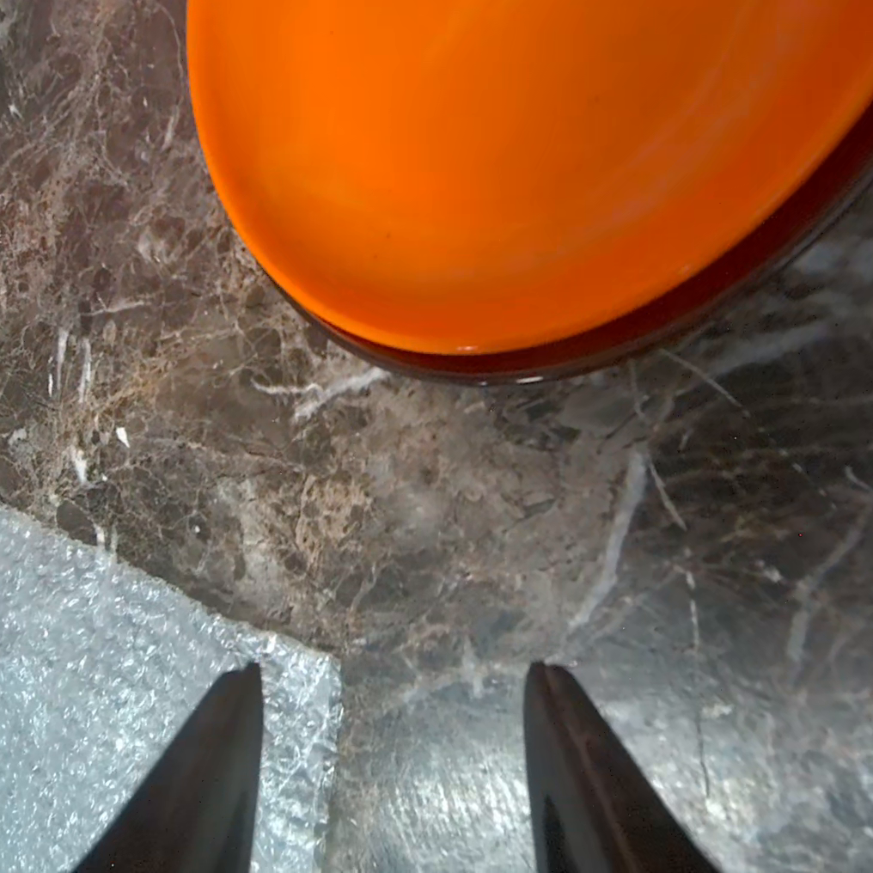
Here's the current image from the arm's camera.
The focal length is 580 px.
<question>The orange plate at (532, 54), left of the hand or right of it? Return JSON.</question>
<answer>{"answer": "right"}</answer>
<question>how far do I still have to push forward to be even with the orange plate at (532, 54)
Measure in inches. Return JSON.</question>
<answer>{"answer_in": 2.8}</answer>
